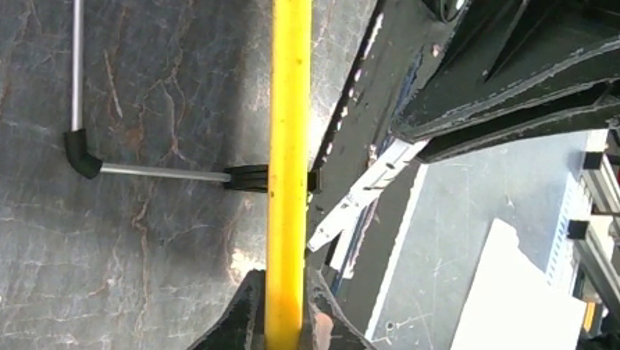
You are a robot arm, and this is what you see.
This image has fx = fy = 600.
more distant of the spot at (249, 177) / the spot at (85, 225): the spot at (249, 177)
the spot at (416, 239) compared to the spot at (46, 10), nearer: the spot at (46, 10)
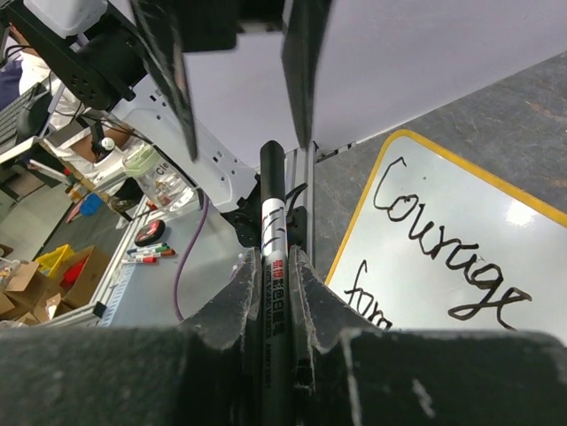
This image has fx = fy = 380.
more distant of the spot at (66, 274) / the spot at (454, 282): the spot at (66, 274)
the spot at (470, 43) compared to the spot at (465, 242), nearer: the spot at (465, 242)
